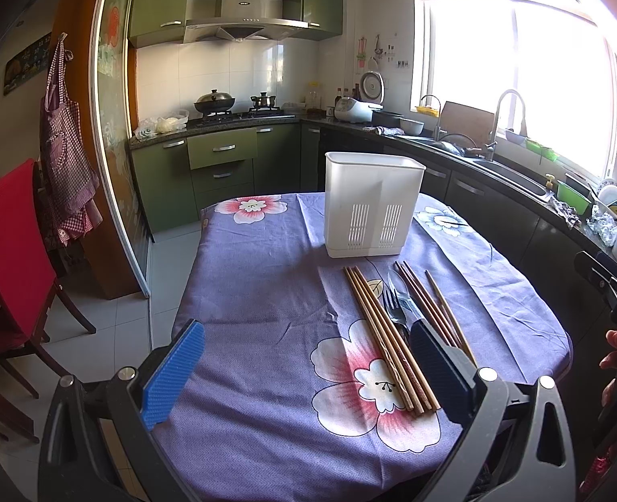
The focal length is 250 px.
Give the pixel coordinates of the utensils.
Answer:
[405,332]

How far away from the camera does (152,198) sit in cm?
149.0

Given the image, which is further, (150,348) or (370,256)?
(150,348)

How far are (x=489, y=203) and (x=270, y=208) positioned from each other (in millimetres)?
764

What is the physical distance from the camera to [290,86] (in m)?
2.030

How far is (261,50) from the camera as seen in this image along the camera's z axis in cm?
169.5

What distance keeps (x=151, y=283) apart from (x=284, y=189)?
1259 millimetres

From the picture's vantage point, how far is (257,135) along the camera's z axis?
1624 mm

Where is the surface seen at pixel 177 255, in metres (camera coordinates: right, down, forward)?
(-0.919, 0.031, 1.565)

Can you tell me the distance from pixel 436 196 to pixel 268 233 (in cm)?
80.3

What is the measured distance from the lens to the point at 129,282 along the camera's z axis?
3.789ft

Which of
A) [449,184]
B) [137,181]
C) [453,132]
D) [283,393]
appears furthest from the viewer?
[137,181]

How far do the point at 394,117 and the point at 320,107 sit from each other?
119.9cm

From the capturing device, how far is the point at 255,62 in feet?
5.702

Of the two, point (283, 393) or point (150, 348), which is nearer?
point (283, 393)

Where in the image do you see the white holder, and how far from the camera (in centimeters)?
(371, 207), 34.8 centimeters

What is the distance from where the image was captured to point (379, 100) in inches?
58.86

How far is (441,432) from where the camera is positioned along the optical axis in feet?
0.552

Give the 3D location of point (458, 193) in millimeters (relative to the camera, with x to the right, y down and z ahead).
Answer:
(588, -228, 827)
